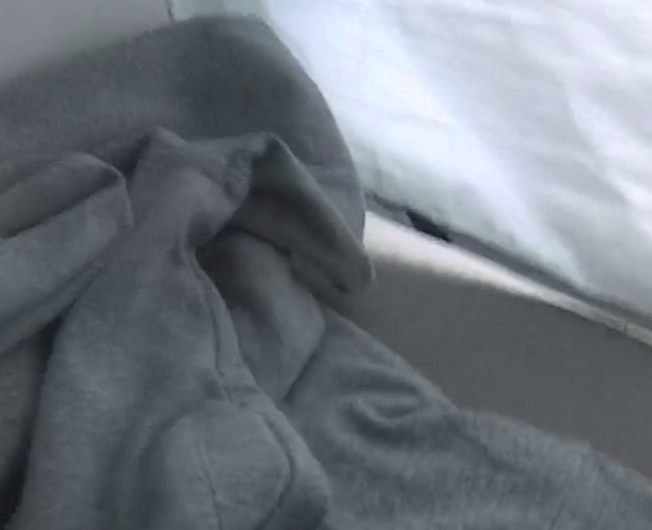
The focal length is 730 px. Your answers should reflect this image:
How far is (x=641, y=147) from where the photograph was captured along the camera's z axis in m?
0.28

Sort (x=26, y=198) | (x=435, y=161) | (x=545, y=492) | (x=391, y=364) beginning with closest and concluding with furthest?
(x=26, y=198) < (x=545, y=492) < (x=391, y=364) < (x=435, y=161)

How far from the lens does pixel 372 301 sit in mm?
323

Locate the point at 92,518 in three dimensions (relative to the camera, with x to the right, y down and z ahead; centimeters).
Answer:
(-5.1, 5.5, 14.8)

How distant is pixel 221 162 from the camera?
25.3 cm

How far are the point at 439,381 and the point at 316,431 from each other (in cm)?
6.1

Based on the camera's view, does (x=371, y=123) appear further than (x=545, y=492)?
Yes

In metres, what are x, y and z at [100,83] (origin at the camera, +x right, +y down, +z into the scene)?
(-0.080, -0.070, 0.259)

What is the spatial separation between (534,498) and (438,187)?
143mm

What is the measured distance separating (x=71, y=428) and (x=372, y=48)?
0.21 meters

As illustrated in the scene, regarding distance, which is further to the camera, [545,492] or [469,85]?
[469,85]

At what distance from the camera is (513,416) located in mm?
271

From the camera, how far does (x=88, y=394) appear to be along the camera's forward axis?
167 millimetres

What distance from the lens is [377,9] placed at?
29.5 centimetres

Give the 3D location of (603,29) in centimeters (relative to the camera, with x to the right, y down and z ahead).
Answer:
(11.0, -9.4, 26.3)

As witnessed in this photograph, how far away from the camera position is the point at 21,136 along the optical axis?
0.766 feet

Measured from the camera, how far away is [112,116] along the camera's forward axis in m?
0.26

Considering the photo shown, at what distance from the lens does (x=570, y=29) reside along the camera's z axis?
0.27 metres

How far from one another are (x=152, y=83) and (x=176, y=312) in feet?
0.38

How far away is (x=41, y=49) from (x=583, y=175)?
0.22 m

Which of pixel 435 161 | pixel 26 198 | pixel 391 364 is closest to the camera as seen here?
pixel 26 198

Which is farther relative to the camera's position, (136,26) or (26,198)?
(136,26)
